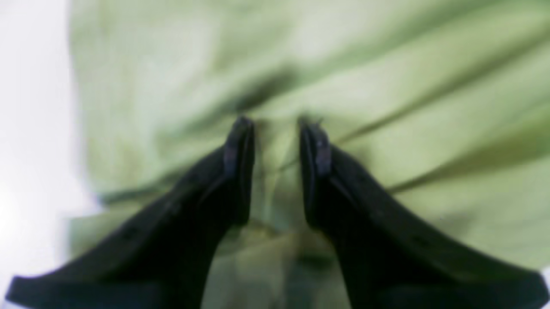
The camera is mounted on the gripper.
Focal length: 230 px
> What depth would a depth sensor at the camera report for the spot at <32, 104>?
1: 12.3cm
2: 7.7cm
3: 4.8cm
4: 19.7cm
1: 12.3cm
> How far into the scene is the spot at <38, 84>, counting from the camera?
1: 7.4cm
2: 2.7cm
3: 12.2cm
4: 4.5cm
3: 12.2cm
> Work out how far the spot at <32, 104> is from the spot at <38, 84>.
1.2cm
